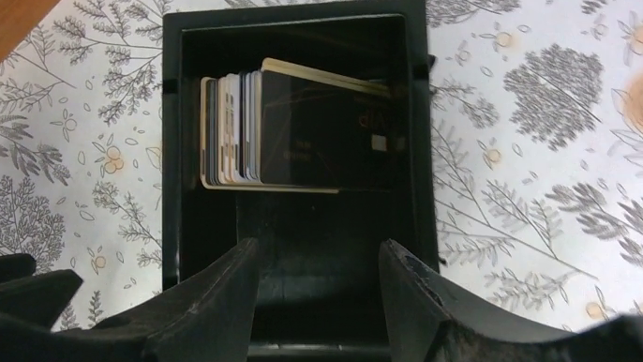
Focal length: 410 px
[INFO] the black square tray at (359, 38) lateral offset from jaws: Right by 19 millimetres.
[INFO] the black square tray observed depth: 191 millimetres.
